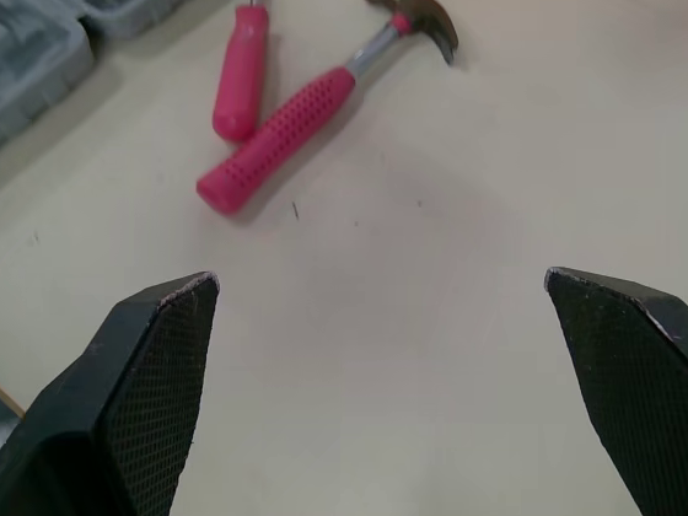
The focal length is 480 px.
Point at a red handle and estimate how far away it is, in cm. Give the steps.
Location: (226, 188)
Edge pixels: (265, 124), (293, 152)
Apparent size = sqrt((293 - 265)**2 + (152 - 124)**2) = 40 px
Actual size ~ 1.9 cm
Depth = focal length * actual size / apparent size = 480 * 1.9 / 40 = 22.8 cm
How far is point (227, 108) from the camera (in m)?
0.24
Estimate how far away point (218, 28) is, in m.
0.27
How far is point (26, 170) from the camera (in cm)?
22.7
